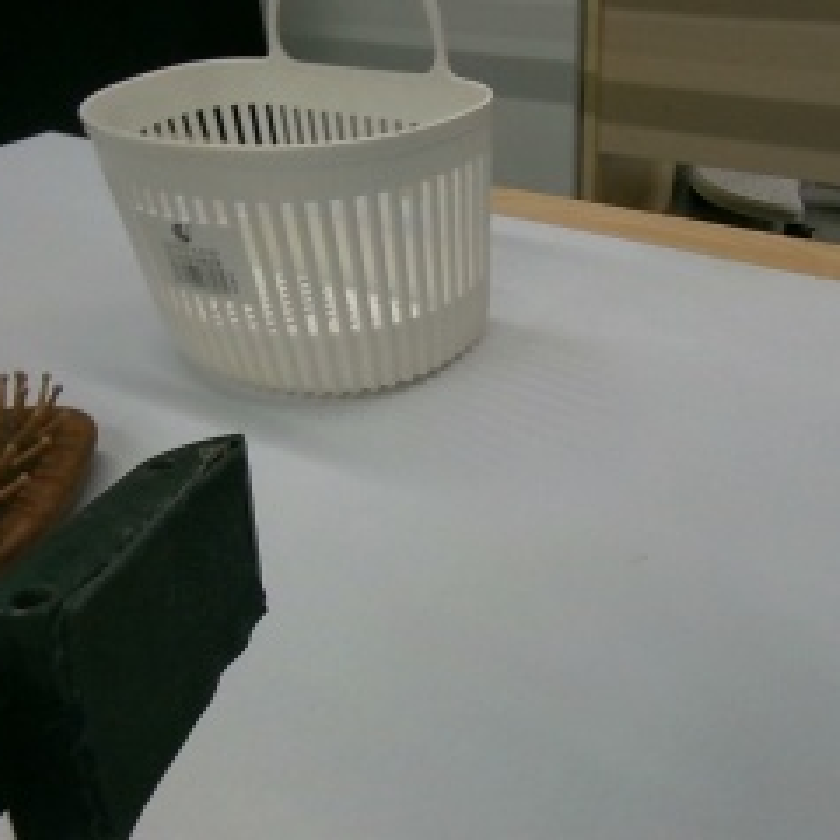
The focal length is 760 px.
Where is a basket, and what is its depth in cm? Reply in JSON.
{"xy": [295, 173], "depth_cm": 24.0}
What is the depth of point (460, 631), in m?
0.21
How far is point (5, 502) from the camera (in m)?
0.23
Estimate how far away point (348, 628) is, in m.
0.21
